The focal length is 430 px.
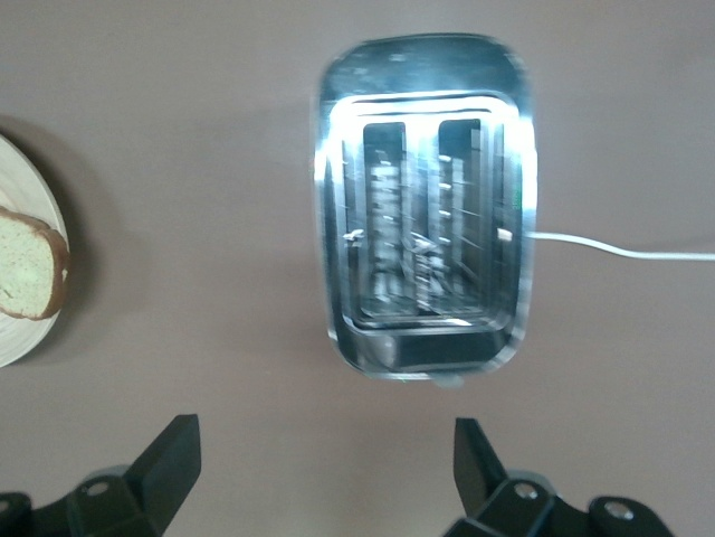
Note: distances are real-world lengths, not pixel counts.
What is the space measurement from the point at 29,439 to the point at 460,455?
648 mm

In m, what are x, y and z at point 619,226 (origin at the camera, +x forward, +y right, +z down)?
(0.487, 0.294, -0.050)

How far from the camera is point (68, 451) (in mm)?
563

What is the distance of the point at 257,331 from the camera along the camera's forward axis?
52.3 cm

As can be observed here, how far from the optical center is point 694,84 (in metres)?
0.455

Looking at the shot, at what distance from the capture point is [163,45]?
46.4 centimetres

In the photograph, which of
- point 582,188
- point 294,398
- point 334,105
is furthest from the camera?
point 294,398

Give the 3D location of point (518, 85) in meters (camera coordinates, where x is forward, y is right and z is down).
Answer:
(0.293, 0.108, -0.126)

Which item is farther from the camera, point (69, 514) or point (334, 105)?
point (334, 105)

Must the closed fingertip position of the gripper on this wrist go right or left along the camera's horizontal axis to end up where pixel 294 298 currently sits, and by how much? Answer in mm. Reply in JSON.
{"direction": "left", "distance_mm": 67}

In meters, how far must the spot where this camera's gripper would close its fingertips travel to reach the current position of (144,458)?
0.066

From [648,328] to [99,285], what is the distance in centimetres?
65.9

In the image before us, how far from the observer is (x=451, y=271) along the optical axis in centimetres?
35.3

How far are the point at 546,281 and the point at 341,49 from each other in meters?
0.346

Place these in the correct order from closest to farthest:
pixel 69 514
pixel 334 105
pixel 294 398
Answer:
pixel 69 514 → pixel 334 105 → pixel 294 398

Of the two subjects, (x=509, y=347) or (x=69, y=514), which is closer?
(x=69, y=514)

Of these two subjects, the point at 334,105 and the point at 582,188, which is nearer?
the point at 334,105

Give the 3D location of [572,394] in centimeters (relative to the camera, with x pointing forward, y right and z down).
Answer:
(52.6, 26.0, 15.2)

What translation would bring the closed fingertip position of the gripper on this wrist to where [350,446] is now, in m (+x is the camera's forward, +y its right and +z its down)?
(0.384, -0.002, 0.165)

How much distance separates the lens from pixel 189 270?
511 mm

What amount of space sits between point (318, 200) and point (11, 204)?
39.9 centimetres

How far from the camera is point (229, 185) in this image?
49.1 centimetres

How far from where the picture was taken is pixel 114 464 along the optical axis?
56.3 cm

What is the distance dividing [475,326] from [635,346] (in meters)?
0.307

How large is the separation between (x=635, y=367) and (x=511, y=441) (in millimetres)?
174

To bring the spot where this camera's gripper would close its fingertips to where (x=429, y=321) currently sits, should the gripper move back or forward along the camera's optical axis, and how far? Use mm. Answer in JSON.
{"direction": "forward", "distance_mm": 165}

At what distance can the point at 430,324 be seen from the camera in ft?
1.077
